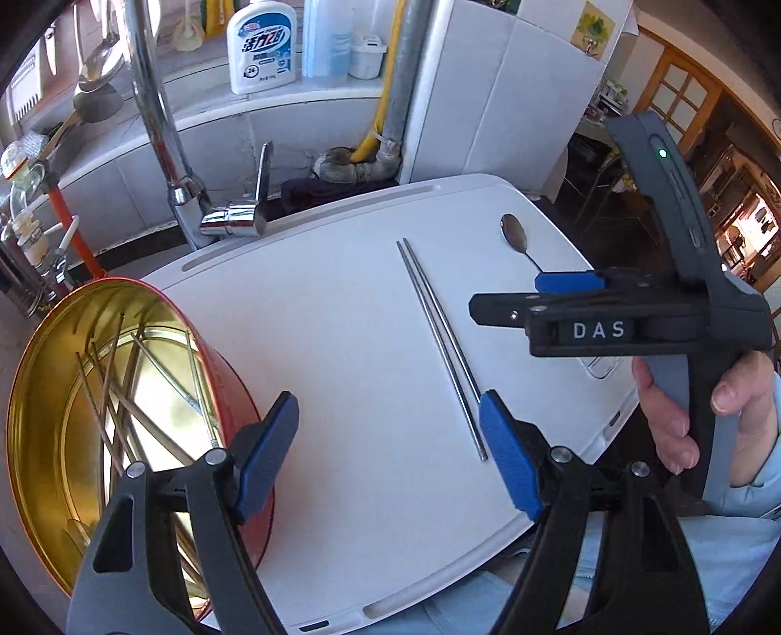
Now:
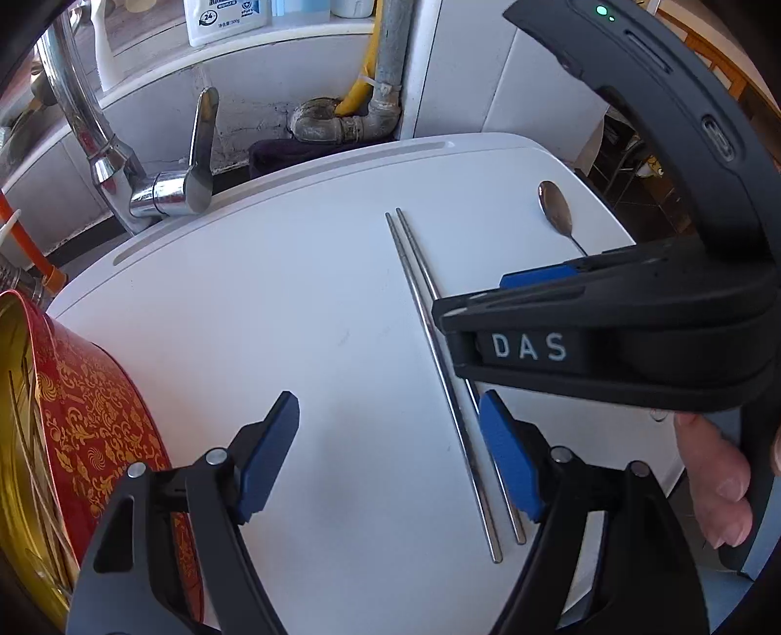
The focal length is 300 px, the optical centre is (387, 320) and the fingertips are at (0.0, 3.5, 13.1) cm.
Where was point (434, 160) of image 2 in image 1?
[429, 201]
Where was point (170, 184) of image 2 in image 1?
[241, 212]
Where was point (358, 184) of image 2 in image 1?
[376, 219]
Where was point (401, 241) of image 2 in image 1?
[409, 263]
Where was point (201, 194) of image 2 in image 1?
[261, 221]
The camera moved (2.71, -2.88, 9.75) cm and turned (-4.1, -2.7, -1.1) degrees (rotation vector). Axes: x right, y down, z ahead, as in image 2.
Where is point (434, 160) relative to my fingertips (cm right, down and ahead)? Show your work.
Same point in image 1: (429, 201)
Lens distortion: too large to triangulate
Depth by eye ≈ 23.8 cm
Right of the camera ≈ 4.2 cm
Down from the camera ≈ -14.2 cm
Offset = (right, down, depth) - fingertips = (4.2, -14.2, 23.8) - (0.0, 3.5, 13.1) = (4.2, -17.7, 10.7) cm
Between the fingers? no
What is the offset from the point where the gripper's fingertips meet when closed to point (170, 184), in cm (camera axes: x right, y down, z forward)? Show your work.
Same point in image 1: (241, 212)
Lens distortion: too large to triangulate
Depth by eye ≈ 15.9 cm
Right of the camera ≈ -15.8 cm
Down from the camera ≈ -9.9 cm
Offset = (right, down, depth) - fingertips = (-15.8, -9.9, 15.9) - (0.0, 3.5, 13.1) = (-15.8, -13.4, 2.8) cm
Between the fingers? no
